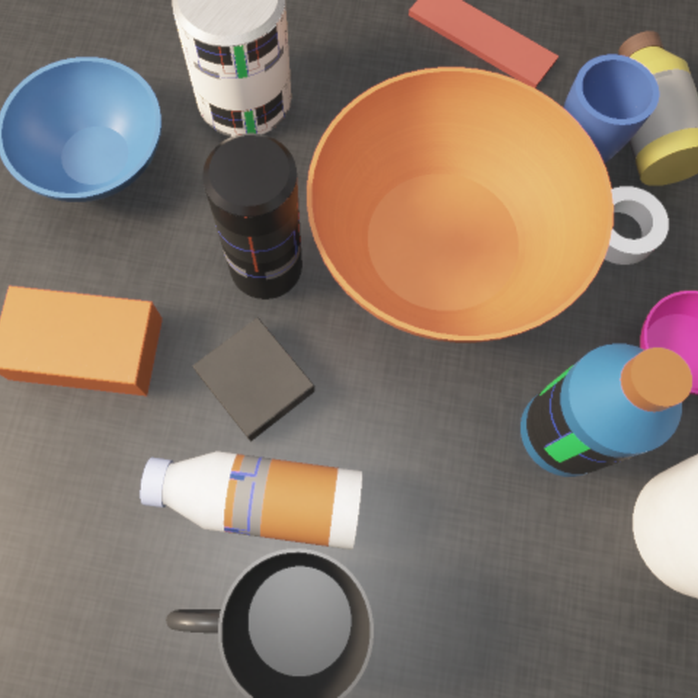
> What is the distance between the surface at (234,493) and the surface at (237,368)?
91 mm
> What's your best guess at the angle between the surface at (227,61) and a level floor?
90 degrees
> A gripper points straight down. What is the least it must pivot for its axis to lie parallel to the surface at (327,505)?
86 degrees
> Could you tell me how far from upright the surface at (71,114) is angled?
50 degrees
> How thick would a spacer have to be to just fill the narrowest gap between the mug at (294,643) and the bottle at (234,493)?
7 mm
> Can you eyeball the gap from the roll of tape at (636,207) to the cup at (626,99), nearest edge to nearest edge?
20 mm
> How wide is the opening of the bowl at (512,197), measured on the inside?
192 mm
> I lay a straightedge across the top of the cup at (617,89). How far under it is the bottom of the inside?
75 mm
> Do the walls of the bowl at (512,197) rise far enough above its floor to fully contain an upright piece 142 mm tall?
no
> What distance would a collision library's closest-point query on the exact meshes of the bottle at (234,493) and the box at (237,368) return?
13 mm
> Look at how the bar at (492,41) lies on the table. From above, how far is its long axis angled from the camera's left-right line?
36 degrees
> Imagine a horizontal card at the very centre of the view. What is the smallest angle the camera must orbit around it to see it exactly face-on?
17 degrees
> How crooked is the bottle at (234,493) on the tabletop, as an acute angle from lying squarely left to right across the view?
7 degrees
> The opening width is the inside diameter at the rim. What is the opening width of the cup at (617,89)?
47 mm
